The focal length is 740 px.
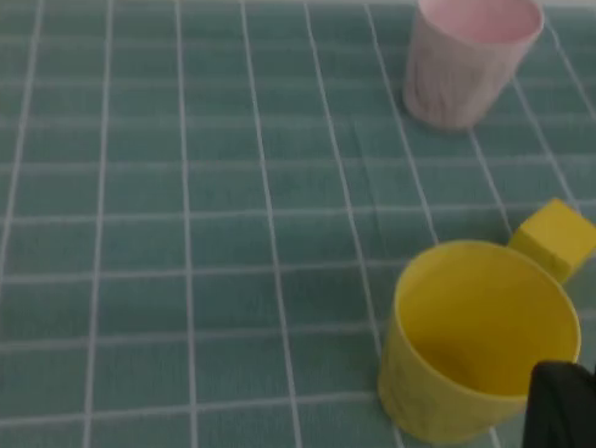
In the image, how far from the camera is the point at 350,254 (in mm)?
438

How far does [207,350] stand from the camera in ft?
1.271

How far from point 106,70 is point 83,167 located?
3.79 inches

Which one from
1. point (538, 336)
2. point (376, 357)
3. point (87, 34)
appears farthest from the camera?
point (87, 34)

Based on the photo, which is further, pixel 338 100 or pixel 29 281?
pixel 338 100

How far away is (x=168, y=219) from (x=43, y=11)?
22.5cm

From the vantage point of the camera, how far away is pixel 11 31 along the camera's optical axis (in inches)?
21.27

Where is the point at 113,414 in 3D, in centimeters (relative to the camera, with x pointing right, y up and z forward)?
(-8.9, -9.2, 36.0)

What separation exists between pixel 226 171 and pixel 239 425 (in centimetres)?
17.2

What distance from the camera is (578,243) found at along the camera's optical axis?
41.3cm

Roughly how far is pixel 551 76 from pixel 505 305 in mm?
285

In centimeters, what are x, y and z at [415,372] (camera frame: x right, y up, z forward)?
(4.8, -6.1, 30.5)

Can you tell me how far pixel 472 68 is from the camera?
0.462 metres

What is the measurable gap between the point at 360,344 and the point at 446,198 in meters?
0.129

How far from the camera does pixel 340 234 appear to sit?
0.447 meters

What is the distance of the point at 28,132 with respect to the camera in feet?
1.562

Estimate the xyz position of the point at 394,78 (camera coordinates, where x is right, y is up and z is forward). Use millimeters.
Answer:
(72, 108, 552)

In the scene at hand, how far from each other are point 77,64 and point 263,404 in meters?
0.289

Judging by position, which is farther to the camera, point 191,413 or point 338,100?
point 338,100

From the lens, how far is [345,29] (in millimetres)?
586

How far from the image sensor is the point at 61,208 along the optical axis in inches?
17.26

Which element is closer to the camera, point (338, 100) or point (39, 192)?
point (39, 192)

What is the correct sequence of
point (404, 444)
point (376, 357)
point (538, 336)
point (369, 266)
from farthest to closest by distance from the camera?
point (369, 266) > point (376, 357) > point (404, 444) > point (538, 336)
